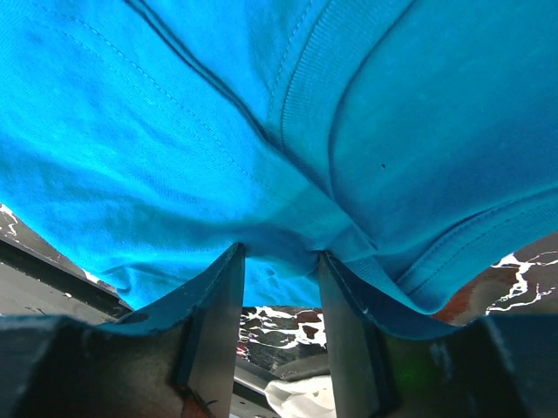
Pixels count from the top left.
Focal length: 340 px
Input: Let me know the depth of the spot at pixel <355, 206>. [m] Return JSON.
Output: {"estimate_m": 0.128}
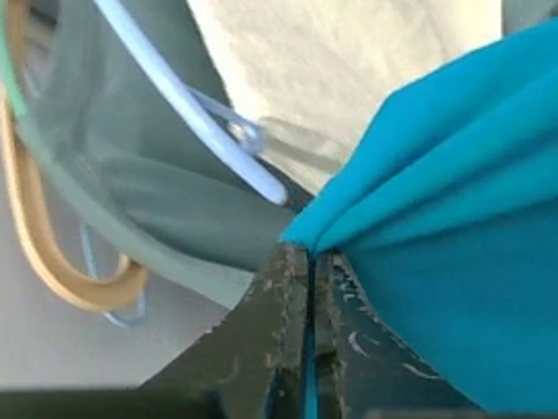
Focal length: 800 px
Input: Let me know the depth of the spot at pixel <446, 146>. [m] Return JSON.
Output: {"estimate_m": 0.138}
